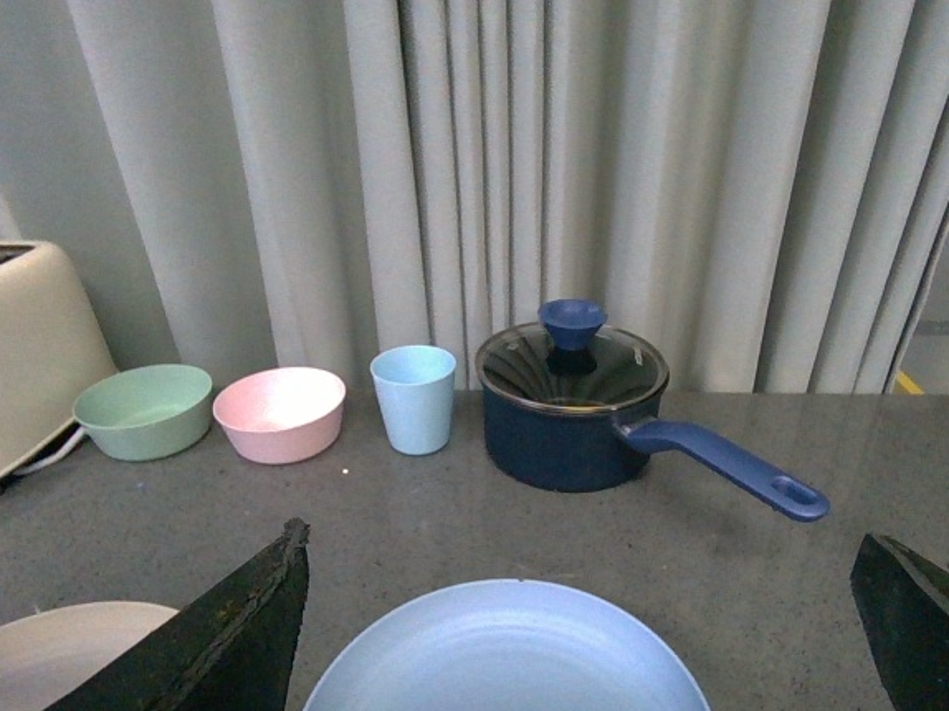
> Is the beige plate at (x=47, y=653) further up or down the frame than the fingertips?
The beige plate at (x=47, y=653) is further down in the frame.
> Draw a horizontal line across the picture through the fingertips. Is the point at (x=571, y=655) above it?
No.
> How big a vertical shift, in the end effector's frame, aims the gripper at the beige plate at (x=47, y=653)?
Looks like 260 mm down.
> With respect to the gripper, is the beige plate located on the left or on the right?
From what I can see, left.
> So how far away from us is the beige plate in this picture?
The camera is 397 mm from the beige plate.
